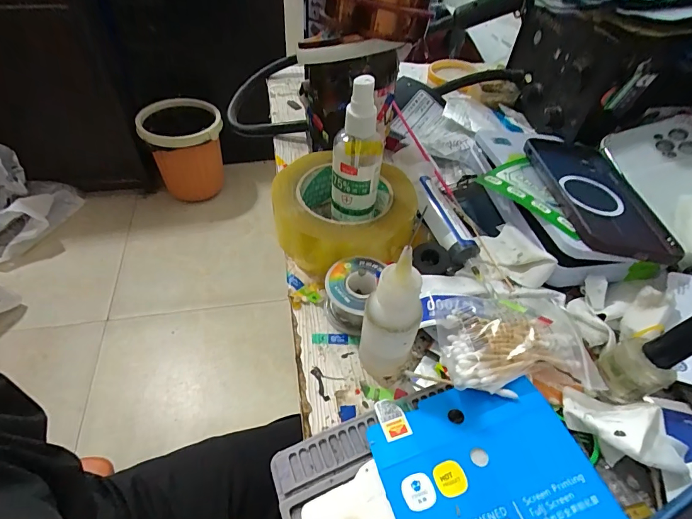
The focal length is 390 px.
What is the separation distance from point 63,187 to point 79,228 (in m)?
0.145

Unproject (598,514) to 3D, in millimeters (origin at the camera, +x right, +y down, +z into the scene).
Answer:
(132, 134, 207)

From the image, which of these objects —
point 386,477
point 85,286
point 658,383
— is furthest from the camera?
point 85,286

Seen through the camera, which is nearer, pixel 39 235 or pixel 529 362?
pixel 529 362

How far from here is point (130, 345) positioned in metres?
1.078

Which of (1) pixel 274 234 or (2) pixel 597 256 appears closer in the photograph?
(2) pixel 597 256

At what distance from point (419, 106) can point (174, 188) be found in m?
1.165

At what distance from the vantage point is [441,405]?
249mm

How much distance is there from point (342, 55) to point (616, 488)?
0.358 m

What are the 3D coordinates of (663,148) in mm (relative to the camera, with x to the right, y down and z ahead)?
(306, -107, 384)

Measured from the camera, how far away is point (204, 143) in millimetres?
1297

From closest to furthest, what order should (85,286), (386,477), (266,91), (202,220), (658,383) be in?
(386,477) → (658,383) → (266,91) → (85,286) → (202,220)

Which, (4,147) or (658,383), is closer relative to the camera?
(658,383)

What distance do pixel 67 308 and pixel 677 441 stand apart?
1.348 meters

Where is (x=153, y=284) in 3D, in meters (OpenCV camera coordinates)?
(-0.609, 0.079, 1.229)

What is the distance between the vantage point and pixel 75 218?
1369 mm

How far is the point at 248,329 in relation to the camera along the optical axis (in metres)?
1.150

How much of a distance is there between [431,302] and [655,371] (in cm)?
14.3

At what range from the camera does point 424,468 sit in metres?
0.222

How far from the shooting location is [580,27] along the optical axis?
0.414 m

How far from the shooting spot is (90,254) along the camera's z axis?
4.178 feet

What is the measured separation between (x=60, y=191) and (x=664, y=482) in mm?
1616

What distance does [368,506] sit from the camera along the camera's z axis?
8.39 inches
